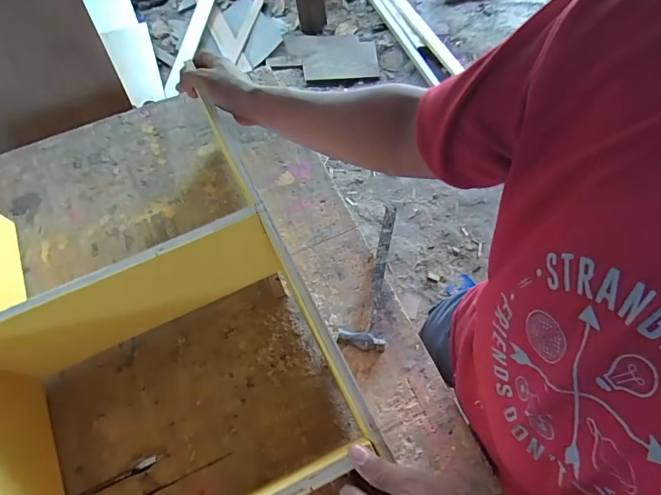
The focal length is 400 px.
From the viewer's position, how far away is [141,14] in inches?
87.84

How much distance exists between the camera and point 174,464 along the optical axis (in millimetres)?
581

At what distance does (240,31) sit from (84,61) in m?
1.06

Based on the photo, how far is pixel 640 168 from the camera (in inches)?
8.76

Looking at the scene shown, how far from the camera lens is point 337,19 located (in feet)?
6.90

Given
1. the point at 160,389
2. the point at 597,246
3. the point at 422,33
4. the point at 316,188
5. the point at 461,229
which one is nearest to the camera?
the point at 597,246

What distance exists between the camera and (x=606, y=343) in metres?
0.26

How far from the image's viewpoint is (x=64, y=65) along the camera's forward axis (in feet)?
4.52

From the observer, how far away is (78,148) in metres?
0.81

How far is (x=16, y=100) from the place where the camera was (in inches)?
56.03

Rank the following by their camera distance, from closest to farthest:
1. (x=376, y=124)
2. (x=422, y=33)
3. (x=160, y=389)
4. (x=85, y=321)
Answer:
1. (x=376, y=124)
2. (x=85, y=321)
3. (x=160, y=389)
4. (x=422, y=33)

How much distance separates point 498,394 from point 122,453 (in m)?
0.53

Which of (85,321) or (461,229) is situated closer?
(85,321)

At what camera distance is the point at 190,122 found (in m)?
0.83

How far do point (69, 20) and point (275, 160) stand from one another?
1033 mm

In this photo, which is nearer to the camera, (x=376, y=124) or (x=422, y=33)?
(x=376, y=124)

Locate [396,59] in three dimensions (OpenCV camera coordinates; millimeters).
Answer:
(342, -976, 2086)

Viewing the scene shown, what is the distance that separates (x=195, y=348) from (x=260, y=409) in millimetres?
144

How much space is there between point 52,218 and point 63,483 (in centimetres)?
44.9

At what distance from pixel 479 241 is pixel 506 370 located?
1.40 m

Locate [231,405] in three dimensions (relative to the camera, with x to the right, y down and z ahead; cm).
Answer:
(-15.1, 24.1, 61.2)

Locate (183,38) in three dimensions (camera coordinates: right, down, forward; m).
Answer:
(-0.805, -1.148, 2.200)

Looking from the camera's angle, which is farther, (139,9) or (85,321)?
(139,9)
